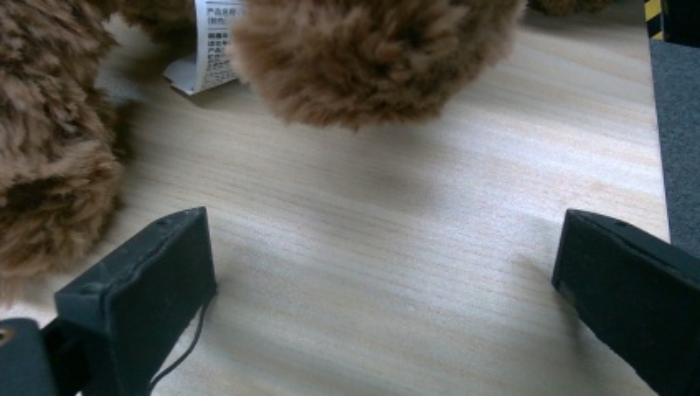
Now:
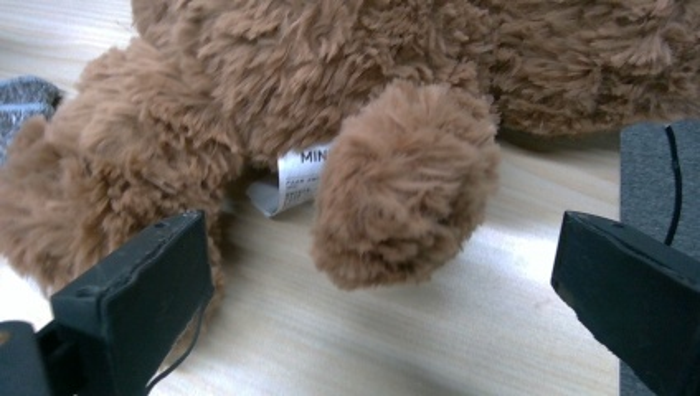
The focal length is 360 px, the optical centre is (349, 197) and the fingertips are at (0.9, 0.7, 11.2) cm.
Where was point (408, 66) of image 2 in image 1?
out of view
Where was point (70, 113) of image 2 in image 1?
out of view
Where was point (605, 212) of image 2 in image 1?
[637, 94]
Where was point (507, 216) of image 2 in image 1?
[514, 99]
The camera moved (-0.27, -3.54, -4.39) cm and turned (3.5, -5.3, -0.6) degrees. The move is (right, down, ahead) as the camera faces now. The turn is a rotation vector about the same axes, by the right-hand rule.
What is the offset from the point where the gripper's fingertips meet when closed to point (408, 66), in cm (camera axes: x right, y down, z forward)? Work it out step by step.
Same point in image 1: out of view, so can't triangulate
Depth ≈ 14.0 cm
Right of the camera = (x - centre x) × depth / focal length = (408 - 349) × 14.0 / 360 = 2.3 cm
Down from the camera = (y - centre y) × depth / focal length = (66 - 197) × 14.0 / 360 = -5.1 cm
Offset = (right, down, depth) - fingertips = (2.3, -5.1, 14.0) - (0.9, 0.7, 11.2) = (1.4, -5.8, 2.8) cm
Between the fingers? no
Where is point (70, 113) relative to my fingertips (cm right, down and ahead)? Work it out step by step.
Same point in image 1: out of view, so can't triangulate
Depth ≈ 14.0 cm
Right of the camera ≈ -11.0 cm
Down from the camera ≈ -3.3 cm
Offset = (right, down, depth) - fingertips = (-11.0, -3.3, 14.0) - (0.9, 0.7, 11.2) = (-11.9, -4.0, 2.8) cm
Between the fingers? no
